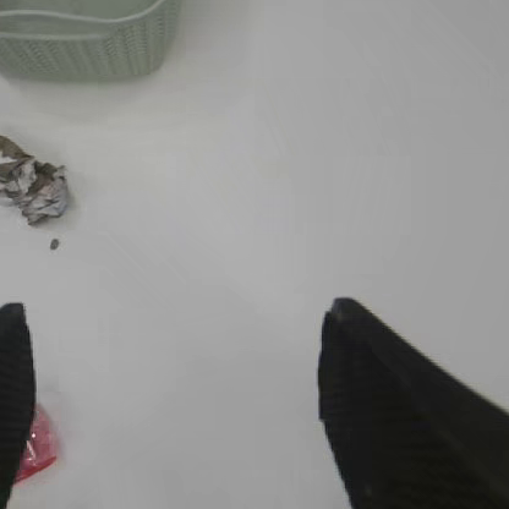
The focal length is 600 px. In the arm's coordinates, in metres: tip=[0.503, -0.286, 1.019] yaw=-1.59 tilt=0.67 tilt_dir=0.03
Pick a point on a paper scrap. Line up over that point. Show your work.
Paper scrap: pixel (26, 184)
Where the gripper would land: (182, 332)
Offset right in the image ≈ -0.095 m
Offset up in the image ≈ 0.090 m
Image right, in the arm's axes = (cos(yaw), sin(yaw)) = (cos(-1.59), sin(-1.59)) = (-0.019, -1.000)
Image up, in the arm's axes = (-sin(yaw), cos(yaw)) = (1.000, -0.019)
Move = offset right × image right + offset up × image up = -0.095 × (-0.019, -1.000) + 0.090 × (1.000, -0.019) = (0.092, 0.093) m
New position = tip + move = (0.503, -0.286) + (0.092, 0.093) = (0.595, -0.193) m
Length of the move = √(0.092² + 0.093²) = 0.131 m
Already lined up (within 0.02 m)? 0.131 ≥ 0.02, so no
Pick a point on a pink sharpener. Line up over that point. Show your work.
Pink sharpener: pixel (36, 458)
Where the gripper would land: (182, 332)
Offset right in the image ≈ -0.079 m
Offset up in the image ≈ -0.064 m
Image right, in the arm's axes = (cos(yaw), sin(yaw)) = (cos(-1.59), sin(-1.59)) = (-0.019, -1.000)
Image up, in the arm's axes = (-sin(yaw), cos(yaw)) = (1.000, -0.019)
Move = offset right × image right + offset up × image up = -0.079 × (-0.019, -1.000) + (-0.064) × (1.000, -0.019) = (-0.062, 0.080) m
New position = tip + move = (0.503, -0.286) + (-0.062, 0.080) = (0.441, -0.206) m
Length of the move = √((-0.062)² + 0.080²) = 0.101 m
Already lined up (within 0.02 m)? 0.101 ≥ 0.02, so no
